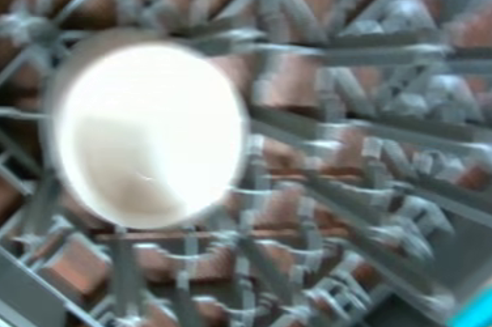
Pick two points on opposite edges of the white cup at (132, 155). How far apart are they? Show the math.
Actual size ~ 5.6 cm
Opposite edges: (104, 220), (182, 44)
Size in the image = sqrt((182 - 104)**2 + (220 - 44)**2) = 193 px
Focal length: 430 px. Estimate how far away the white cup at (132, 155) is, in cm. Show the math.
Distance from the camera = focal length * actual size / size in the image = 430 * 5.6 / 193 = 12.5 cm
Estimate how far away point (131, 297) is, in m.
0.207
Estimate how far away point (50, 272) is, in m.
0.242
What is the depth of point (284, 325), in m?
0.289
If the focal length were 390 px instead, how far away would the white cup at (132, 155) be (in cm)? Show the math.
Distance from the camera = focal length * actual size / size in the image = 390 * 5.6 / 193 = 11.3 cm
